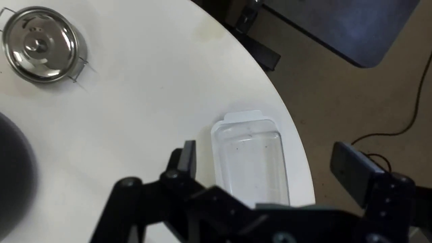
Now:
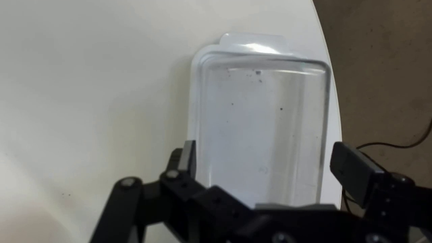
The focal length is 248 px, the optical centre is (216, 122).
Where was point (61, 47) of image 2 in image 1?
[137, 135]
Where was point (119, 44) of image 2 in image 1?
[168, 128]
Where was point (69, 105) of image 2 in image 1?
[145, 166]
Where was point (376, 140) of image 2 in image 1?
[369, 132]
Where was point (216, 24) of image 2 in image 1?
[220, 108]
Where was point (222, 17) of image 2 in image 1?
[223, 103]
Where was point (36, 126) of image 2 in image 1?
hidden
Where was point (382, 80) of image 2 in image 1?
[363, 80]
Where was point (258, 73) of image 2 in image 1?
[249, 130]
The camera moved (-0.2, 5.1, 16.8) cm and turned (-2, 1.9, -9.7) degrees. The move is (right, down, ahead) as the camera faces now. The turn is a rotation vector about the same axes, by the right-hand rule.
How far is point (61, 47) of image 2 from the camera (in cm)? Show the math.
Same point in image 1: (137, 135)
Lens distortion: small
With the camera's turn undone = (137, 135) rotated by (2, -1.9, 9.7) degrees = (128, 112)
Parallax in x = 128 - 61 = 67 px
Pixels from centre = 128 - 216 = -88 px
Depth = (focal length * move right - pixels from centre * move ahead) / parallax = (248 * (-0.2) - (-88) * 16.8) / 67 = (-49.6 - (-1478.4)) / 67 = 1428.8 / 67 = 21.3 cm
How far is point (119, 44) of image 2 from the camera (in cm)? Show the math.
Same point in image 1: (168, 128)
Lens distortion: small
With the camera's turn undone = (168, 128) rotated by (2, -1.9, 9.7) degrees = (160, 110)
Parallax in y = 110 - 44 = 66 px
Pixels from centre = 110 - 122 = -12 px
Depth = (focal length * move down - pixels from centre * move ahead) / parallax = (248 * 5.1 - (-12) * 16.8) / 66 = (1264.8 - (-201.6)) / 66 = 1466.4 / 66 = 22.2 cm
